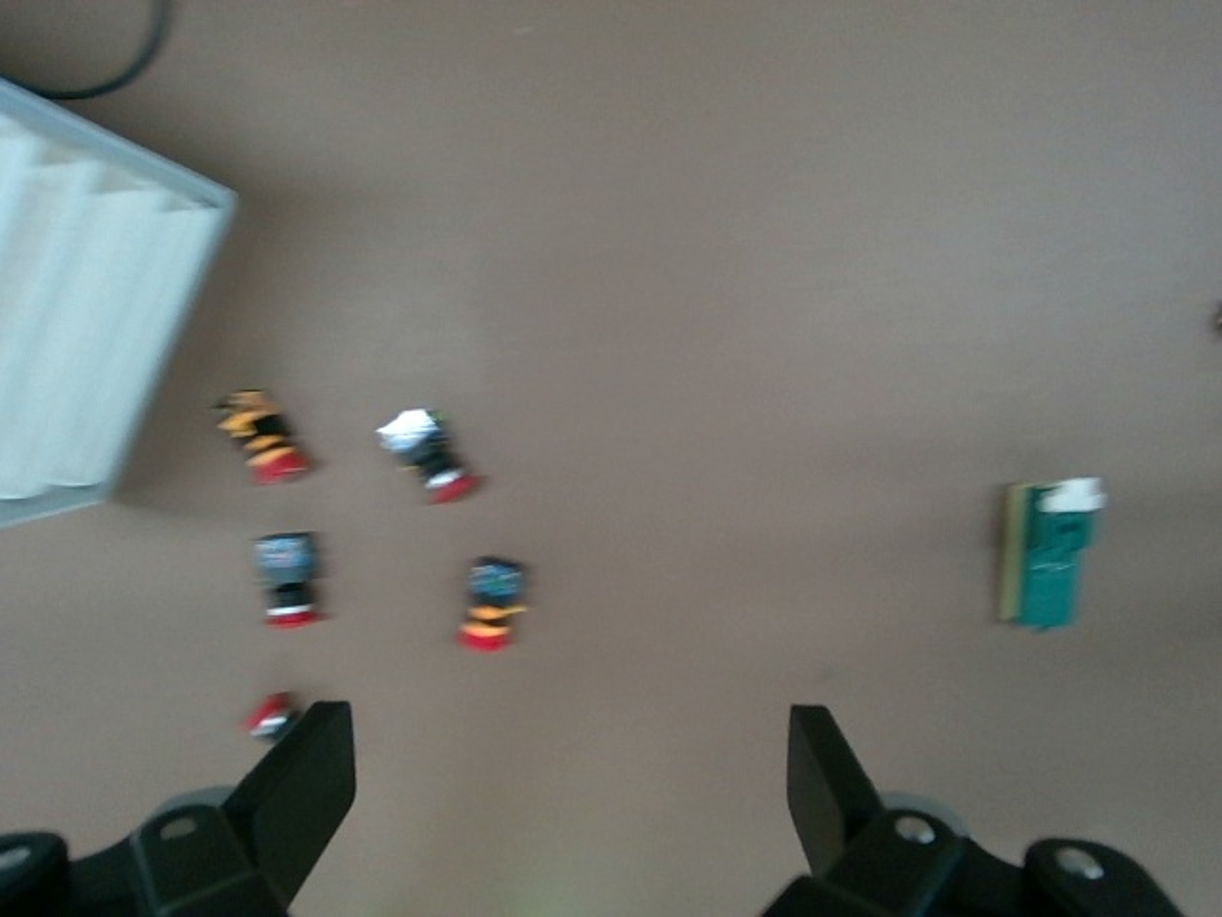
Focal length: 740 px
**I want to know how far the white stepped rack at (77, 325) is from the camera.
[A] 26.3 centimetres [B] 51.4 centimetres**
[B] 51.4 centimetres

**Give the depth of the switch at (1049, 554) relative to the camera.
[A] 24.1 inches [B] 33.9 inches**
[A] 24.1 inches

